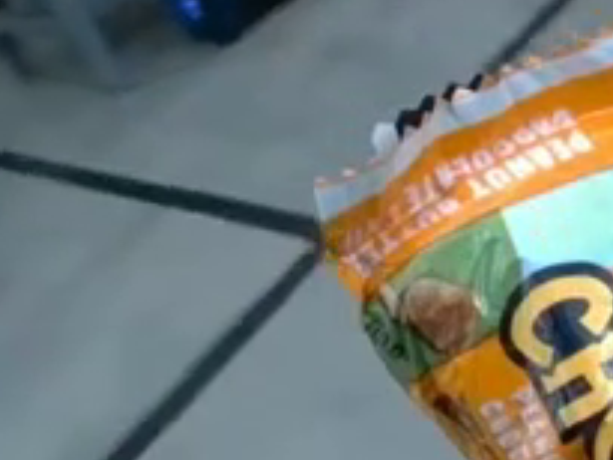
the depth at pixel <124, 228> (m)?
2.626 m
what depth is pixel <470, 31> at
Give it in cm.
268.4 cm
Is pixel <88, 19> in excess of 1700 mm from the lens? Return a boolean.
true
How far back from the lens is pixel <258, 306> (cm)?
210.0 cm
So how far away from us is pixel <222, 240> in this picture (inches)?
93.5 in
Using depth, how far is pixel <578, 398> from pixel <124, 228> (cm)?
259.0 cm
